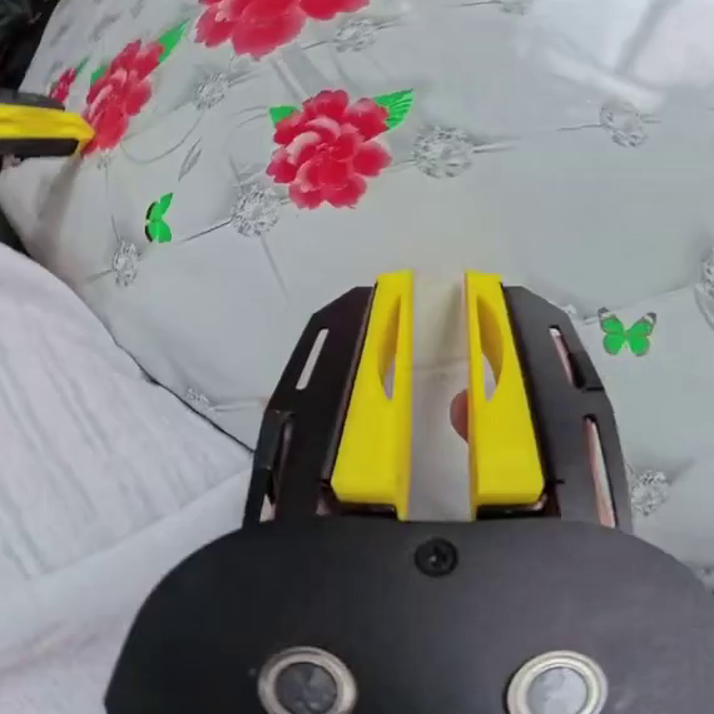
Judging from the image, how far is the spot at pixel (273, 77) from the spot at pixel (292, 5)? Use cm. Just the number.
6.8

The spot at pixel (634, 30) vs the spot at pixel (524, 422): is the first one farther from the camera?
yes

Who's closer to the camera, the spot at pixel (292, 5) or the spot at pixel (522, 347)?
spot at pixel (522, 347)

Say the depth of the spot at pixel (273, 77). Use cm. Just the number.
16.9

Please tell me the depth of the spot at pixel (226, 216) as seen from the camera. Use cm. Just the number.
18.3

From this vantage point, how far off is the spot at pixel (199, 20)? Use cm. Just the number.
18.4

